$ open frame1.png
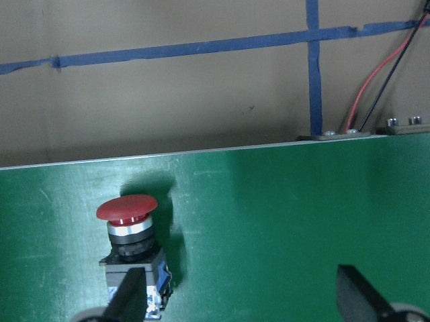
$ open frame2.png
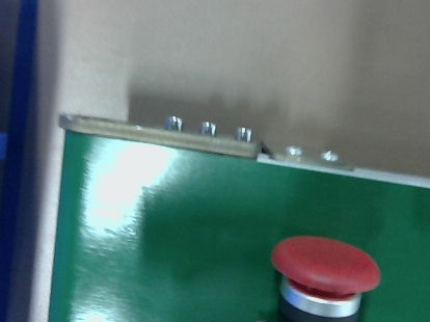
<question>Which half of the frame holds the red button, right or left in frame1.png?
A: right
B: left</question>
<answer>B</answer>
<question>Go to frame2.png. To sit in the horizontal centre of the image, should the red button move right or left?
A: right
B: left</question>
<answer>B</answer>
